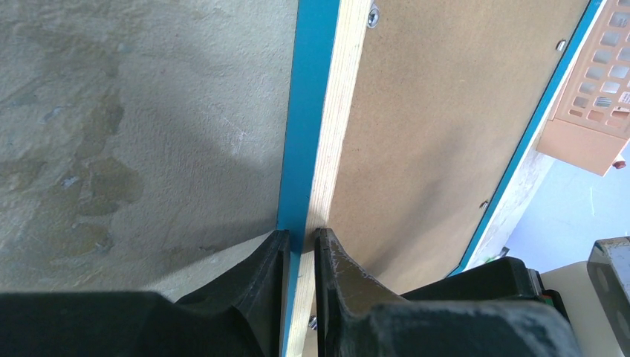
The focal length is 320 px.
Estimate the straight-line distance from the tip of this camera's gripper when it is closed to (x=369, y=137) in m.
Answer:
0.061

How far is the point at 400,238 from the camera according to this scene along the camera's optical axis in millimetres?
262

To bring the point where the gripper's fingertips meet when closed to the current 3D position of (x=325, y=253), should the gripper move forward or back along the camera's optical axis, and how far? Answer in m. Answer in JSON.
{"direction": "back", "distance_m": 0.040}

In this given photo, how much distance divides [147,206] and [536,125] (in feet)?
1.332

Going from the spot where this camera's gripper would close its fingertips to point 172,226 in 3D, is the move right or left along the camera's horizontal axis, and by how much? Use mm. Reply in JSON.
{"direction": "left", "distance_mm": 46}

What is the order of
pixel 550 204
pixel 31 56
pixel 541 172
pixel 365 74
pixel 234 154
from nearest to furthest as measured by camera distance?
1. pixel 31 56
2. pixel 234 154
3. pixel 365 74
4. pixel 541 172
5. pixel 550 204

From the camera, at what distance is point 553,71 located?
13.11 inches

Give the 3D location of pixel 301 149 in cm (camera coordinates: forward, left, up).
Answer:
(13.2, 0.7, 1.3)

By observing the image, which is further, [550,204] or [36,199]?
[550,204]

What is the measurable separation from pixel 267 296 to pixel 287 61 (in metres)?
0.081

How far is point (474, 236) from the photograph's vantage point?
1.476ft

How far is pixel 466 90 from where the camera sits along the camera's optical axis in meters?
0.214

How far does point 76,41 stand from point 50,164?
0.106 feet

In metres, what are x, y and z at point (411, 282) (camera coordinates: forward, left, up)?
(0.351, -0.102, -0.112)

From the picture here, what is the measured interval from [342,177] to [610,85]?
419mm

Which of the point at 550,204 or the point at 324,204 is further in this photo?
the point at 550,204

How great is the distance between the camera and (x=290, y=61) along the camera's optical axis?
0.385 feet

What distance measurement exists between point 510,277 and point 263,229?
0.128 metres

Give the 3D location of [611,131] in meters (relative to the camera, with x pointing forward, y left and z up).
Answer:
(0.410, -0.379, 0.065)

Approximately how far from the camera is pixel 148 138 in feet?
0.313

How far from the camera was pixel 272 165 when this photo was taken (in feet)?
0.444

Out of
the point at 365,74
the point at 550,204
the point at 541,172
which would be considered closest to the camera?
the point at 365,74

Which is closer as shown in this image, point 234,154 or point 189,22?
point 189,22

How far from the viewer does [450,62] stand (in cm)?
18.4

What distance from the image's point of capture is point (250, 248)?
0.150 meters

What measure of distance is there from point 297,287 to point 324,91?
3.98 inches

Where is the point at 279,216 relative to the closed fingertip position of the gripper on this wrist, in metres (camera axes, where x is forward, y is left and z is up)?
(0.004, 0.011, 0.009)
